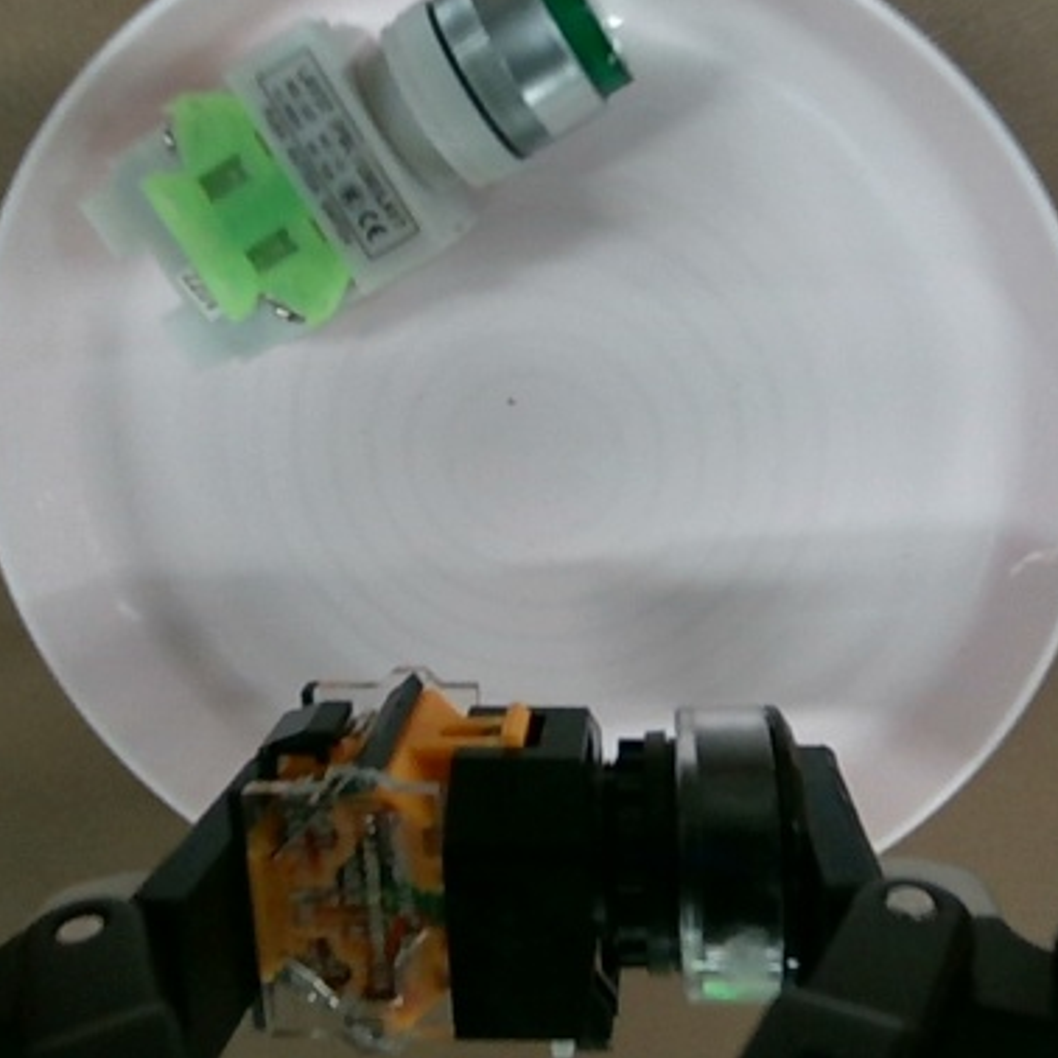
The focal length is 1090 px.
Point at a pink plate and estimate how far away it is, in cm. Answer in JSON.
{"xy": [939, 446], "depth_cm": 18.7}
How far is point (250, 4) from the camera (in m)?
0.16
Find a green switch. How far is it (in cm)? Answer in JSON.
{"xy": [379, 138], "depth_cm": 15.0}
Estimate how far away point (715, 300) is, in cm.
18.3
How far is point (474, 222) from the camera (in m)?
0.18
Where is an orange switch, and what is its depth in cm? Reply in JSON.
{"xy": [505, 866], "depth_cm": 12.2}
